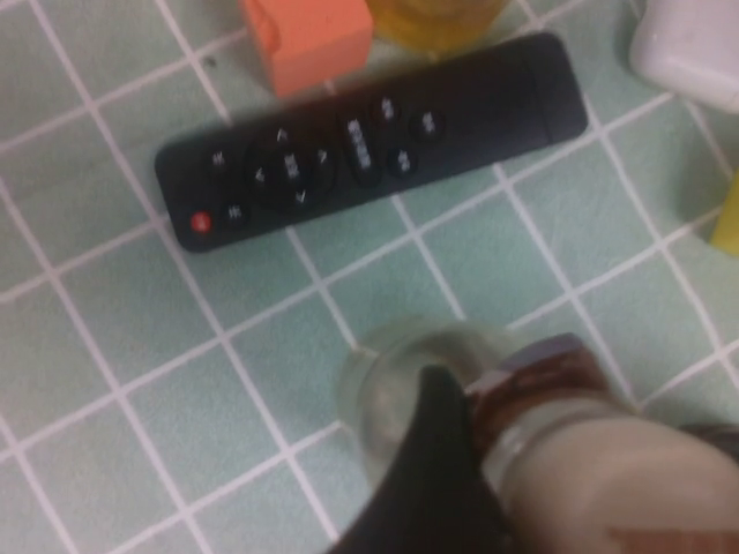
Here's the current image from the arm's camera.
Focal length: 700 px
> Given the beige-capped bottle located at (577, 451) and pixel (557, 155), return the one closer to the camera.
the beige-capped bottle located at (577, 451)
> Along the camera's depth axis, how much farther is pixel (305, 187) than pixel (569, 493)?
169 millimeters
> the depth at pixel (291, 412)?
261 millimeters
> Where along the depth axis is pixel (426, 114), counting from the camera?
262 millimeters
